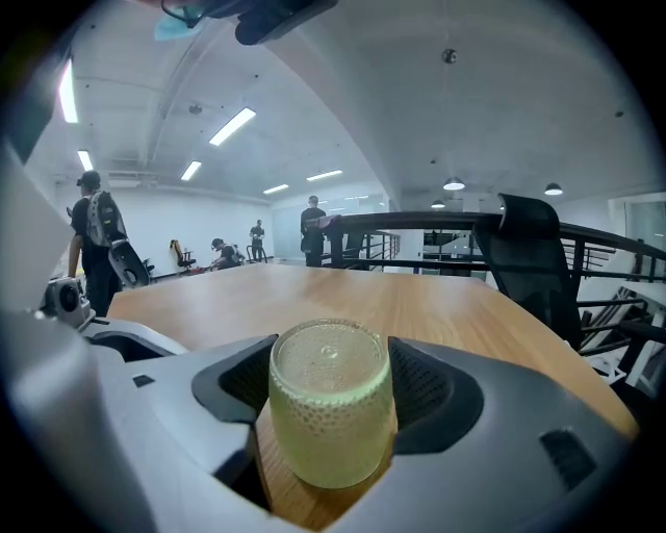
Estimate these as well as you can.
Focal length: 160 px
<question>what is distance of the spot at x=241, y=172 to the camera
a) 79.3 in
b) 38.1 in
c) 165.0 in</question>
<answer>c</answer>
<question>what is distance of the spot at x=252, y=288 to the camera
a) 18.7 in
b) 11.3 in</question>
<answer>a</answer>
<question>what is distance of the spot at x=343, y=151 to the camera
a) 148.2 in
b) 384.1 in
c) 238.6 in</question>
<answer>a</answer>
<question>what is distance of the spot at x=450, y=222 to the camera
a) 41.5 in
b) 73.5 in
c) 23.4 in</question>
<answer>c</answer>
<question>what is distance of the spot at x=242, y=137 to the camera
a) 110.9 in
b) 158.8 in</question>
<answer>a</answer>
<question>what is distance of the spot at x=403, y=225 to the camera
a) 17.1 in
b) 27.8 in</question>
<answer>b</answer>
